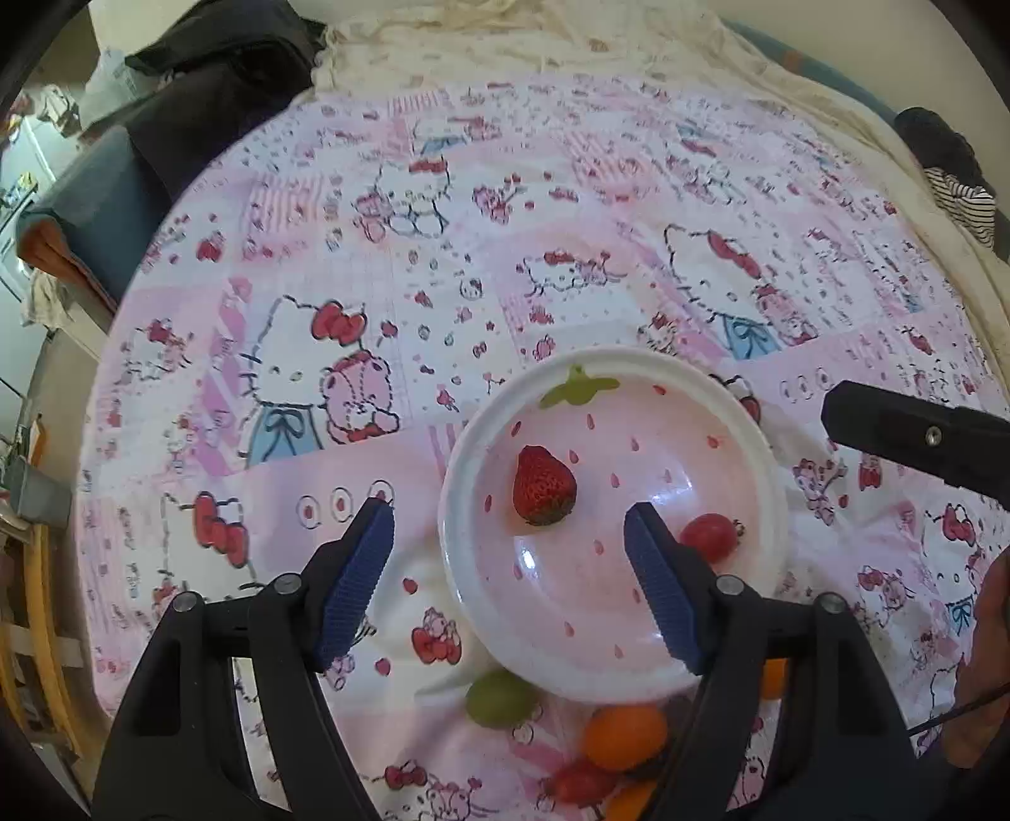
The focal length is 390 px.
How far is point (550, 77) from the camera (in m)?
0.51
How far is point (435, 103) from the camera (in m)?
0.46
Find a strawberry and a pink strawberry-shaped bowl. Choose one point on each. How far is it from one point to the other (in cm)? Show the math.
Strawberry: at (545, 483), depth ≈ 19.1 cm
Pink strawberry-shaped bowl: at (639, 425), depth ≈ 23.2 cm
Gap across the image ≈ 6.8 cm
Depth gap = 23.2 - 19.1 = 4.1 cm
Distance = √(gap across the image² + depth gap²) = √(6.8² + 4.1²) = 7.9 cm
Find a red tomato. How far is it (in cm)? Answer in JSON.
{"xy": [710, 534], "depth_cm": 18.2}
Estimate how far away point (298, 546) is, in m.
0.18
